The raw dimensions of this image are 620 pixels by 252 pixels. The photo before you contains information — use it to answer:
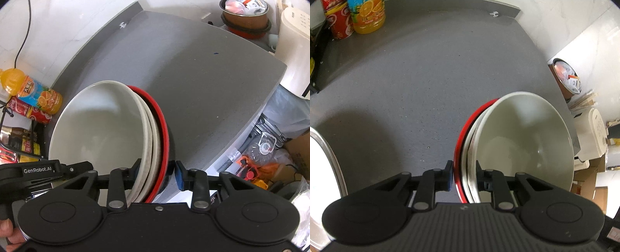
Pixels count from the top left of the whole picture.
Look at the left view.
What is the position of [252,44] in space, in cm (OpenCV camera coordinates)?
(19.7, -17.6, 21.6)

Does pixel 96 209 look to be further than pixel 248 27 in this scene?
No

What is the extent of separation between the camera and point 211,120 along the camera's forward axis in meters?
0.212

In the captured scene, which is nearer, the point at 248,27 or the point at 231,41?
the point at 231,41

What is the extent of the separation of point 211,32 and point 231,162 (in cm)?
76.2

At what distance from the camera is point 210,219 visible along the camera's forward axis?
1.82 inches

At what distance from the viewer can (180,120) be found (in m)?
0.232

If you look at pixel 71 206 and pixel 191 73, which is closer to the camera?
pixel 71 206

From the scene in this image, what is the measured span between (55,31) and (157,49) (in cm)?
36.8

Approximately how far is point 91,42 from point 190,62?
0.387 metres

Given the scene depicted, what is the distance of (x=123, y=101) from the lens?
0.157 meters

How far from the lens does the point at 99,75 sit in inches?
14.50

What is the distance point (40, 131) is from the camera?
0.422 meters

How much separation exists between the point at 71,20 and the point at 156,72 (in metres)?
0.385

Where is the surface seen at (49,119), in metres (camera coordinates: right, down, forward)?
(-0.417, -0.037, 0.430)

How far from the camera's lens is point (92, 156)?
7.41 inches

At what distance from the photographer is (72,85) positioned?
42.8 centimetres
